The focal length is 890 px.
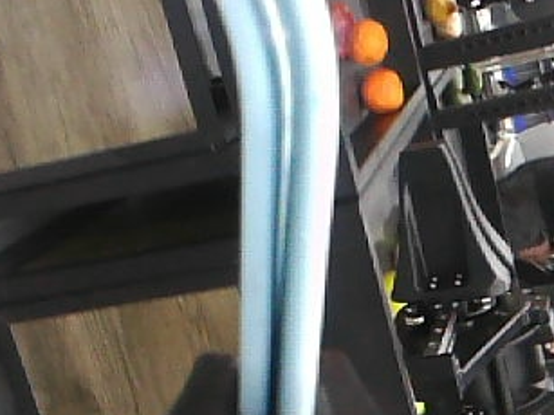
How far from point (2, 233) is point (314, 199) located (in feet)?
5.17

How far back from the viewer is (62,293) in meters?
1.43

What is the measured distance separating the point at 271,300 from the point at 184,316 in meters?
1.18

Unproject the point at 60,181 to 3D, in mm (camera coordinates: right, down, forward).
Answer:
(-325, -40, 1335)

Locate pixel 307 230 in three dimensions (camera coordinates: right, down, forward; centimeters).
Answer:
(0.3, 0.2, 9.5)

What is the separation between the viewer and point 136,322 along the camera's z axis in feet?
4.33

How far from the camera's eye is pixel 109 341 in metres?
1.53

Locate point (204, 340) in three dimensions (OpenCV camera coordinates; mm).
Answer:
(-124, 227, 1526)

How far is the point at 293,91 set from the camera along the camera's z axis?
9.3 cm

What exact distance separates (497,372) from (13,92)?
108.0cm

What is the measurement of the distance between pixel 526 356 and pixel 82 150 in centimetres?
97.4

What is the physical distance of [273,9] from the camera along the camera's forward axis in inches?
3.63

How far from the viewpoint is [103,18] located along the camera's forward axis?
123.5cm

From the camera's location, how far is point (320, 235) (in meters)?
0.10

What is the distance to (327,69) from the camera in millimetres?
94

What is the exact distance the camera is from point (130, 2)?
3.902 ft
